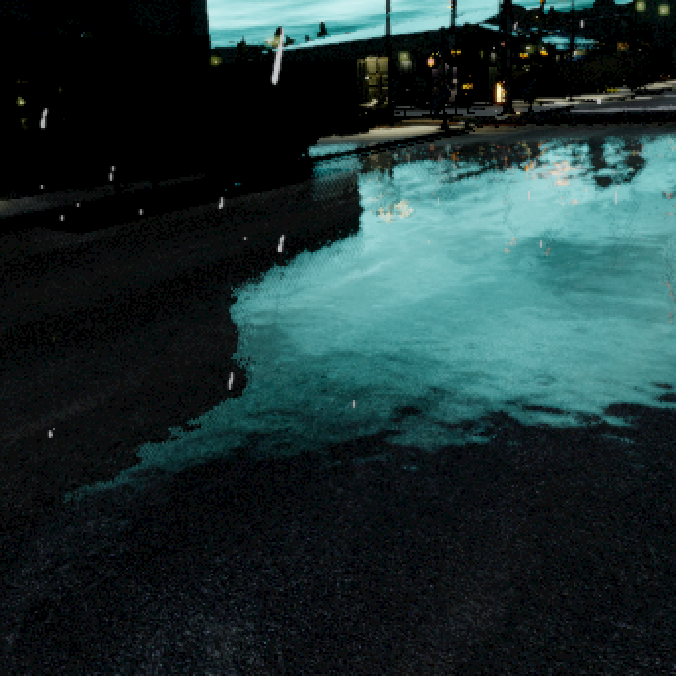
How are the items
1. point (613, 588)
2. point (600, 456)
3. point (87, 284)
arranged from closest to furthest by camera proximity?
point (613, 588) < point (600, 456) < point (87, 284)

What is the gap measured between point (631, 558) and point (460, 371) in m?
2.48

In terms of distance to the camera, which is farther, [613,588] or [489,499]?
[489,499]

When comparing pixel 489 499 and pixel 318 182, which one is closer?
pixel 489 499

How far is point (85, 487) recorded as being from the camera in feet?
15.1

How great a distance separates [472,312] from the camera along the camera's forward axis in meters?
7.75

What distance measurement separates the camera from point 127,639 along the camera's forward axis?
3.43m

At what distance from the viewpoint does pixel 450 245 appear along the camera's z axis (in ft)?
35.3

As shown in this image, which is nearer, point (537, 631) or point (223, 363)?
point (537, 631)

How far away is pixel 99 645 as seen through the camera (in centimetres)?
339

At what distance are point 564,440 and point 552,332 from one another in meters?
2.22

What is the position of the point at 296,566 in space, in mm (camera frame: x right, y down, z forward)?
(-272, 1283, 3921)

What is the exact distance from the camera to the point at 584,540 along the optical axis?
13.6 feet

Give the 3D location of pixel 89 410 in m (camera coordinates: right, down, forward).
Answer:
(-2.27, 0.64, 5.66)

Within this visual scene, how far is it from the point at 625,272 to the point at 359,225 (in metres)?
5.09

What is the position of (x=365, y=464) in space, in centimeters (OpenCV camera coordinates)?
(16, 88, 488)

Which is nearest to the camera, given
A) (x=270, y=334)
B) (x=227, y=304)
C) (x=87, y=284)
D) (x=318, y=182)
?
(x=270, y=334)

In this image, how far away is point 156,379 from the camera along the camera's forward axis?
20.5 feet

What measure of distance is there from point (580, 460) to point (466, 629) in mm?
1834

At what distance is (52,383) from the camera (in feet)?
20.3

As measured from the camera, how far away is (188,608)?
3.62 meters

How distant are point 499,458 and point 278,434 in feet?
5.43

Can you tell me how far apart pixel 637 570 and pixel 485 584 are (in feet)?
2.73
